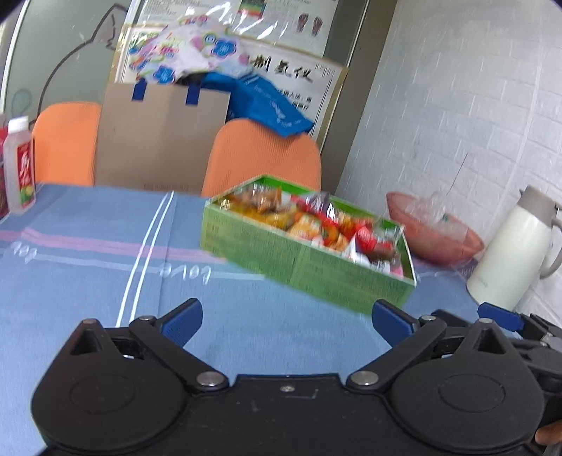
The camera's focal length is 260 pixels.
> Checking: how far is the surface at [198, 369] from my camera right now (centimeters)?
Maybe 6.3 cm.
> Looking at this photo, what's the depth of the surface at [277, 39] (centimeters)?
Maybe 79.4 cm.
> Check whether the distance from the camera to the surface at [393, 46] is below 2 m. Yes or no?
yes
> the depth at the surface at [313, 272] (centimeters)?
Roughly 30.1 cm from the viewpoint.
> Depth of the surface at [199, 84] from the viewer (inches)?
I'd estimate 26.4 in.
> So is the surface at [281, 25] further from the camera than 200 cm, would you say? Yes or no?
no
